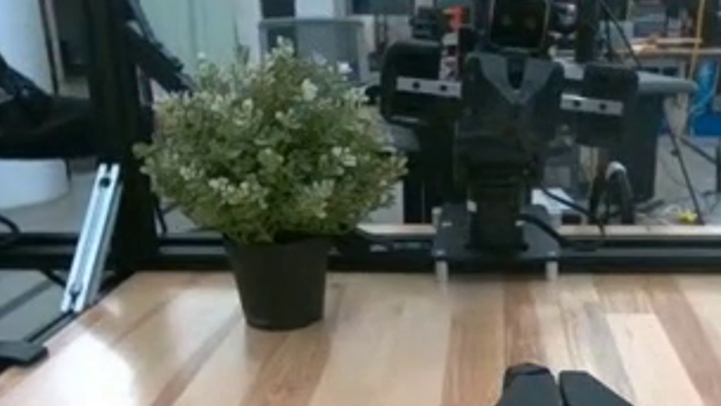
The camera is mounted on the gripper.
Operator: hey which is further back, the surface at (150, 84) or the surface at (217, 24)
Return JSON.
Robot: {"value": "surface at (217, 24)"}
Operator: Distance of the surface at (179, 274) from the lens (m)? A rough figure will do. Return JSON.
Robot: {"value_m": 0.79}
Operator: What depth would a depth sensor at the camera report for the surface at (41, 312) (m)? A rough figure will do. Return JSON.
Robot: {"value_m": 0.73}
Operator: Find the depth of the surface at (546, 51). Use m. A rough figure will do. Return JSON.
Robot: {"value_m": 0.58}
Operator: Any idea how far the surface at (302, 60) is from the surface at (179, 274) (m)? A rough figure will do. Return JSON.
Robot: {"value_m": 0.29}
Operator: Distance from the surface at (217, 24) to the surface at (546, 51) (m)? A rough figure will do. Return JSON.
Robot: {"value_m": 3.86}
